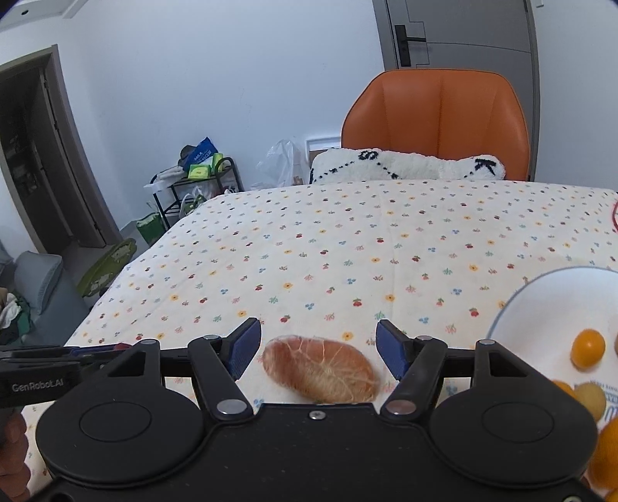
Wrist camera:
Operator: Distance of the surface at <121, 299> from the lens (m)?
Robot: Roughly 0.278 meters.
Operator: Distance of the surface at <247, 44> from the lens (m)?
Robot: Roughly 1.274 meters.
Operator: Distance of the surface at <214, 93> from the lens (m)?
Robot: Roughly 1.489 meters.
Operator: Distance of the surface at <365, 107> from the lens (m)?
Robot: Roughly 0.666 meters.
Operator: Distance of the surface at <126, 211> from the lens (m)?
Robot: Roughly 2.255 meters.
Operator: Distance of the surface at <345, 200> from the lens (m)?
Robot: Roughly 0.366 meters.
